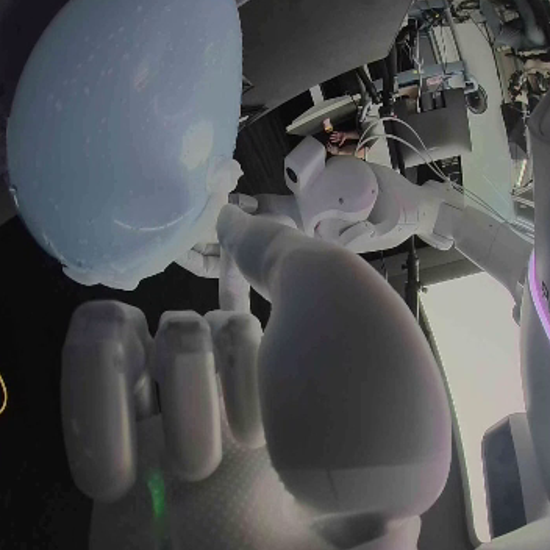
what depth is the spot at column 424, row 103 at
93.2 cm

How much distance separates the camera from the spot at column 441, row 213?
34.7 cm

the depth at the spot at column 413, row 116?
98.7 cm

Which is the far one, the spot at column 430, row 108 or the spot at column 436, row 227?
the spot at column 430, row 108

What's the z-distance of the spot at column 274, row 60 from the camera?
30.3 cm

